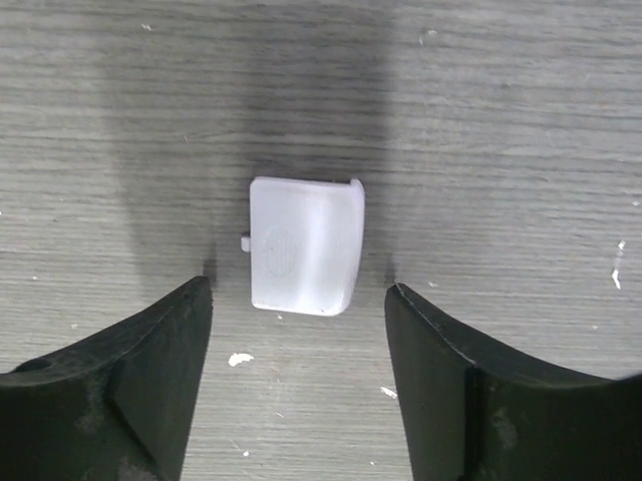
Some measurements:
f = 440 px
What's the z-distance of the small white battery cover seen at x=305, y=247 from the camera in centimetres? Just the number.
14.0
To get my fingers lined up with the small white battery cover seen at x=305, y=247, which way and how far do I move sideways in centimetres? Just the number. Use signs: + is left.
-0.3
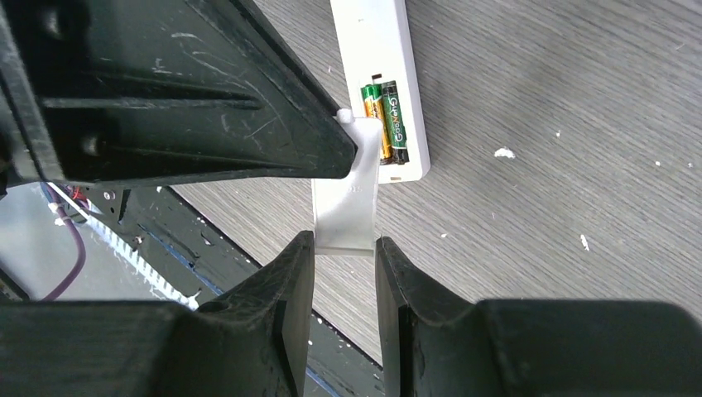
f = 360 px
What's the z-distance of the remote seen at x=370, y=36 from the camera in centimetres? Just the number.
18.7
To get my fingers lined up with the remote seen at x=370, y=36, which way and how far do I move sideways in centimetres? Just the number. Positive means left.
-1.2
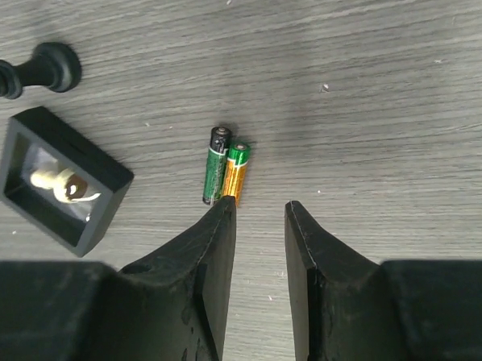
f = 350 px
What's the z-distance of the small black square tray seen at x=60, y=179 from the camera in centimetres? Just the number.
20.1
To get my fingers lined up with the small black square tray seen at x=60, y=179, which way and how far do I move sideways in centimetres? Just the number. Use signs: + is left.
11.7
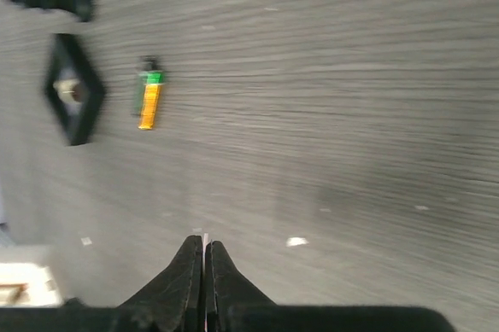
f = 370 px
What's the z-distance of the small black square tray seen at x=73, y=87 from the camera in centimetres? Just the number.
31.6
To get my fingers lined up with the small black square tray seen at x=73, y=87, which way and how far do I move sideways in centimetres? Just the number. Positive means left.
11.6
